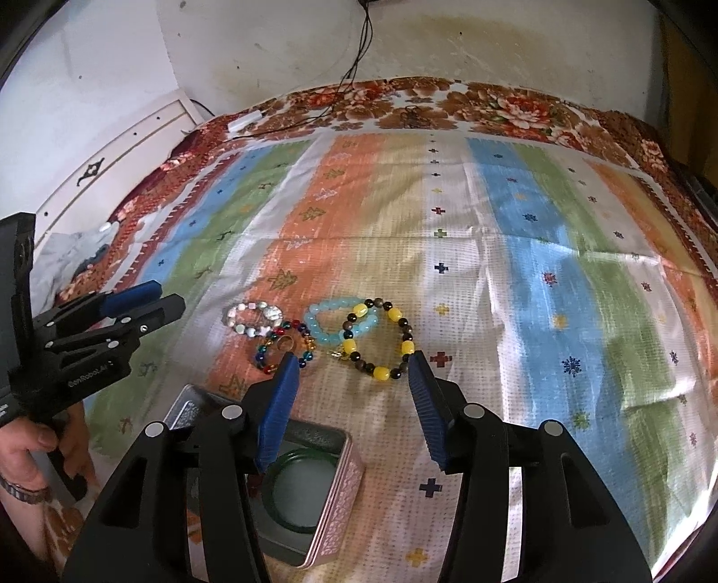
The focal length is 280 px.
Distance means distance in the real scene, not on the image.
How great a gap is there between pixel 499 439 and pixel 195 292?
0.389 meters

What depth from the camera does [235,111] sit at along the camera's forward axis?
960 mm

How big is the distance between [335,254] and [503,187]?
12.23 inches

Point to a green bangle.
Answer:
[273,502]

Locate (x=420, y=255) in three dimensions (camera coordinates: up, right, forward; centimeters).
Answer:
(4.6, 7.5, 32.3)

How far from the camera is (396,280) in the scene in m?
0.307

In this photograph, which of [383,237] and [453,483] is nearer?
[453,483]

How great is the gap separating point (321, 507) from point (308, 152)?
0.659m

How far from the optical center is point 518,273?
28.3 cm

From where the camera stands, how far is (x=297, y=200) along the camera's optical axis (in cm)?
45.4

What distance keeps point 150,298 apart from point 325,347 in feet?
0.560

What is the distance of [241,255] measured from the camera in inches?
14.89

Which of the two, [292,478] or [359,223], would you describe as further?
[359,223]

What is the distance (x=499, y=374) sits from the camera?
211 millimetres

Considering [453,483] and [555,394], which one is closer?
[453,483]

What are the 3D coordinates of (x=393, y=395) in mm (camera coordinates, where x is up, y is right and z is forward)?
(-85, 30, 220)

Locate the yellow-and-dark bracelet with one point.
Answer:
(381,372)

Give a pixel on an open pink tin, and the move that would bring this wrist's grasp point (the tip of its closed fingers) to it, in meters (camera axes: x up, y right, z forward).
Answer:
(346, 470), offset (-0.065, -0.008, 0.006)

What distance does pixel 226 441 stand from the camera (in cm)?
6.2

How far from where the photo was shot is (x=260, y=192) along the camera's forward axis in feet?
1.637
